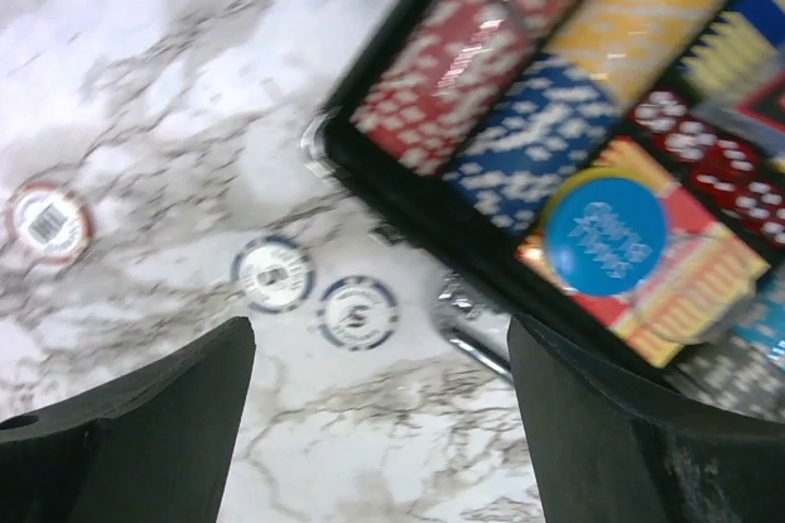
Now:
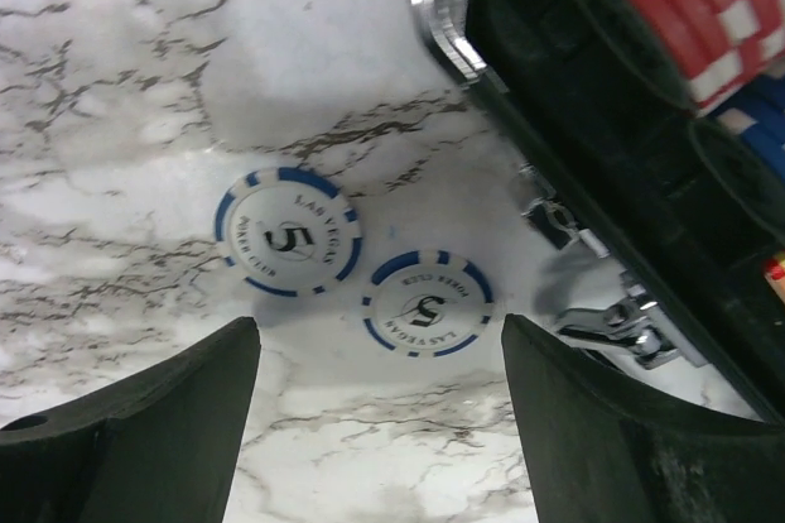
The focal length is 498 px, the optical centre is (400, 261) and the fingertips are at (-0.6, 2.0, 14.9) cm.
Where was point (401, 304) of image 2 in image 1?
[341, 313]
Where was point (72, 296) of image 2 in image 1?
[152, 328]
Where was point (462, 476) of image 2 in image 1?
[412, 458]
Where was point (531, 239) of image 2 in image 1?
[409, 263]
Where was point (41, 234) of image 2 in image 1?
[140, 289]
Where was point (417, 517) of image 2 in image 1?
[387, 504]
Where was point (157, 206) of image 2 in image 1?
[202, 266]
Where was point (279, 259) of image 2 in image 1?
[267, 290]
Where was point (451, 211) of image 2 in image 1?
[359, 251]
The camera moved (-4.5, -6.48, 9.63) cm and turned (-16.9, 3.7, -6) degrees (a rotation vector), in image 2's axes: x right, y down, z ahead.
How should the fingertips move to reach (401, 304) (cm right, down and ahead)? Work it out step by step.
Match in image 1: (341, 313)
Lens distortion: small
With the camera's turn undone = (341, 313) rotated by (16.9, -3.7, 6) degrees = (309, 156)
Disparity in y = 156 − 304 = -148 px
Pixels from centre = 156 − 261 = -105 px
Depth = (focal length × move down − pixels from centre × move ahead) ÷ disparity = (498 × (-6.48) − (-105) × 9.63) ÷ (-148) = (-3227.04 − (-1011.15)) ÷ (-148) = -2215.89 ÷ (-148) = 15.0 cm
Right of the camera = (x − centre x) × depth ÷ focal length = (401 − 400) × 15.0 ÷ 498 = 0.0 cm
Down from the camera = (y − centre y) × depth ÷ focal length = (304 − 261) × 15.0 ÷ 498 = 1.3 cm
From the fingertips = (right, down, depth) − fingertips = (0.0, 1.3, 15.0) − (-0.6, 2.0, 14.9) = (0.6, -0.7, 0.1) cm
Between the fingers? maybe
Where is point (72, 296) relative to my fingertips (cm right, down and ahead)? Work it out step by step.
Match in image 1: (152, 328)
Lens distortion: small
With the camera's turn undone = (152, 328) rotated by (16.9, -3.7, 6) degrees = (109, 150)
Disparity in y = 150 − 296 = -146 px
Pixels from centre = 150 − 261 = -111 px
Depth = (focal length × move down − pixels from centre × move ahead) ÷ disparity = (498 × (-6.48) − (-111) × 9.63) ÷ (-146) = (-3227.04 − (-1068.93)) ÷ (-146) = -2158.11 ÷ (-146) = 14.8 cm
Right of the camera ≈ -9.9 cm
Down from the camera ≈ 1.0 cm
From the fingertips = (right, down, depth) − fingertips = (-9.9, 1.0, 14.8) − (-0.6, 2.0, 14.9) = (-9.3, -1.0, -0.1) cm
Between the fingers? no
